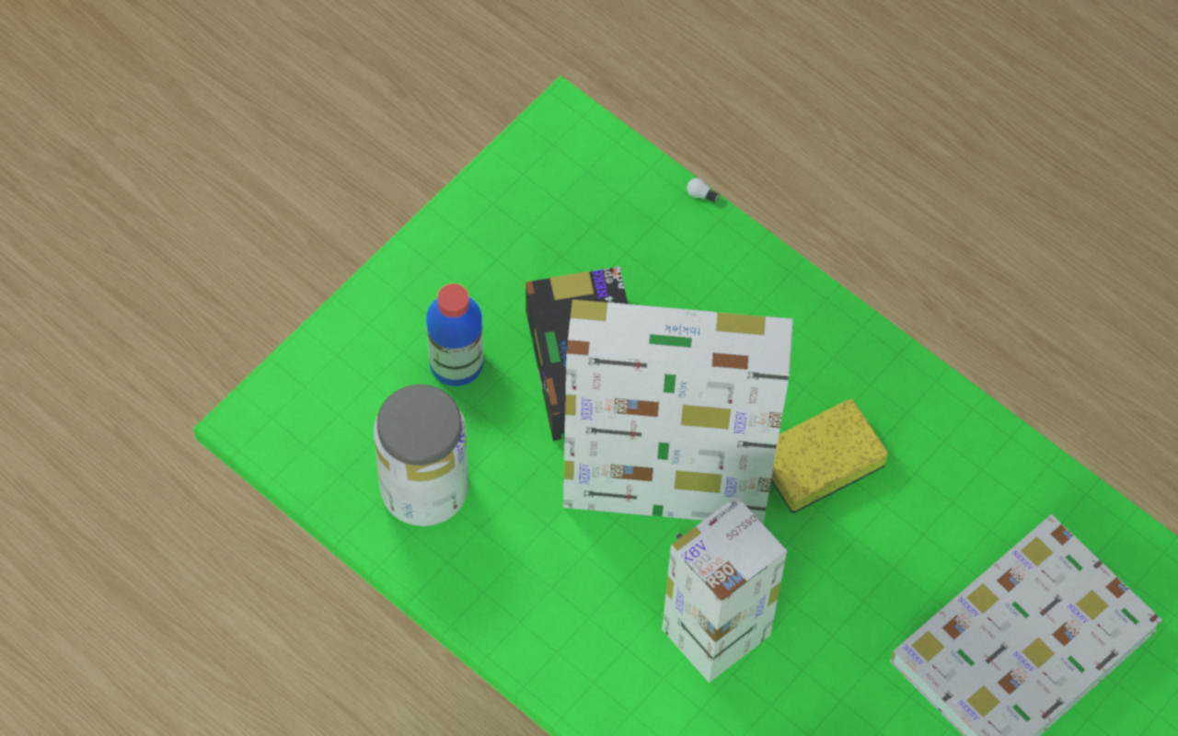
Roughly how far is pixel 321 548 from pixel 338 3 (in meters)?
0.812

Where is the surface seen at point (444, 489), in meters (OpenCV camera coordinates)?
(-0.136, 0.115, 2.755)

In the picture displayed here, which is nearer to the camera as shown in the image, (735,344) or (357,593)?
(735,344)

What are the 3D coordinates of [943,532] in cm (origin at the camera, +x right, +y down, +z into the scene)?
(34.3, 15.9, 282.7)

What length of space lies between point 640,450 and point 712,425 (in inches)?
3.57

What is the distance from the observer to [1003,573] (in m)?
2.778

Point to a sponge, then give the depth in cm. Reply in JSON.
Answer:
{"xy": [825, 455], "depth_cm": 282.8}

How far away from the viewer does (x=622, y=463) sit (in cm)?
272.9

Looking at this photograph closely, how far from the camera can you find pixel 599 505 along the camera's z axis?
2.819m

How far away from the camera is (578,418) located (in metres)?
2.653

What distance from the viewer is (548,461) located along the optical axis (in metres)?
2.854

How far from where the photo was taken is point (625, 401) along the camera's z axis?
8.576 ft

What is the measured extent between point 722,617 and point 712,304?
0.429m

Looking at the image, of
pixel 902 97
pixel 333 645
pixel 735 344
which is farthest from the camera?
pixel 902 97

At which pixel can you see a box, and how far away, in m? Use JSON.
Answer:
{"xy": [722, 588], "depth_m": 2.576}

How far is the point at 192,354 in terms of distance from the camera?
12.309 ft

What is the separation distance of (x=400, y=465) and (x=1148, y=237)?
58.64 inches

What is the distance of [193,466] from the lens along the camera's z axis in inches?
144.88

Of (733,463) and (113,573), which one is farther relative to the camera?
(113,573)
